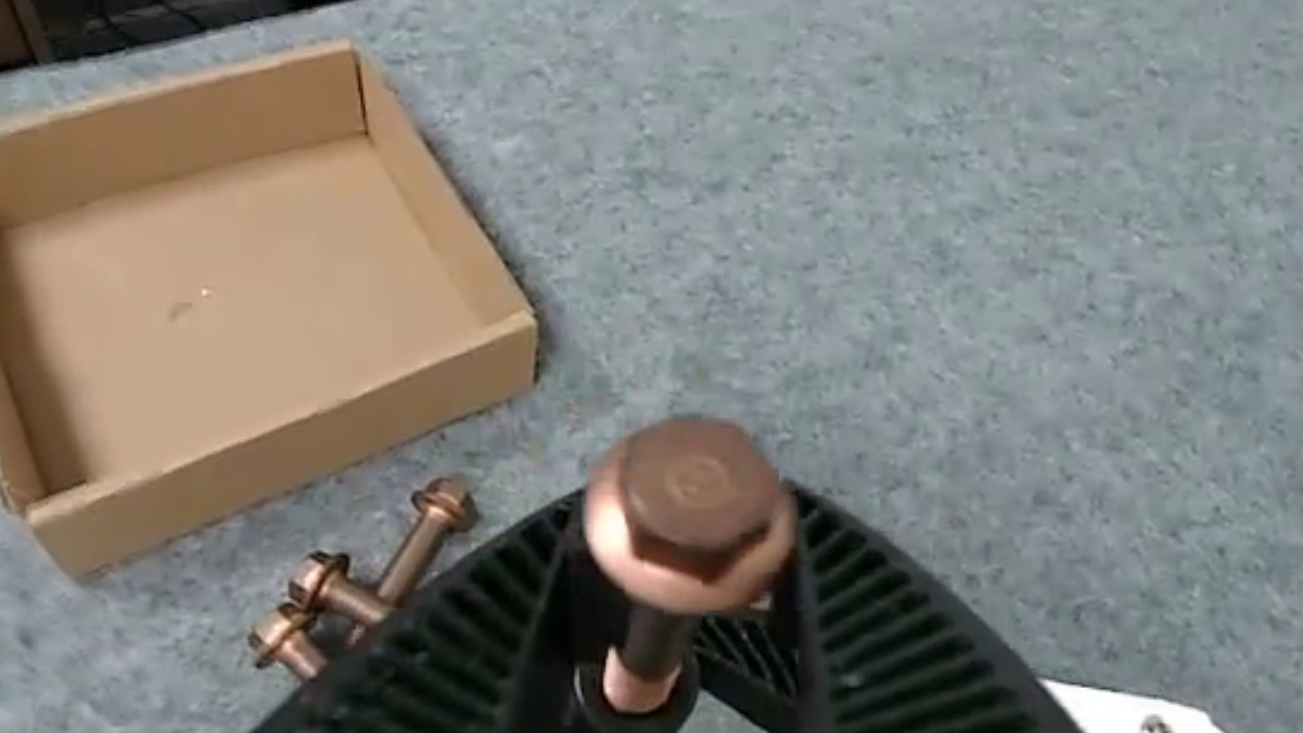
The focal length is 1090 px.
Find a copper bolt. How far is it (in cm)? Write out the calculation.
Location: (320, 587)
Edge pixels: (294, 574), (375, 596)
Apparent span = sqrt((375 - 294)^2 + (596 - 574)^2) = 84 px
Physical span: about 2.5 cm
Distance from the camera = focal length * physical span / apparent span = 1090 * 2.5 / 84 = 32.4 cm
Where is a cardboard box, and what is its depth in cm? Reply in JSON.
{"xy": [224, 287], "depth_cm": 42.1}
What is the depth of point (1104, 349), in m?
0.433
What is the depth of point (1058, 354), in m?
0.430
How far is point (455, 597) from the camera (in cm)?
10.8
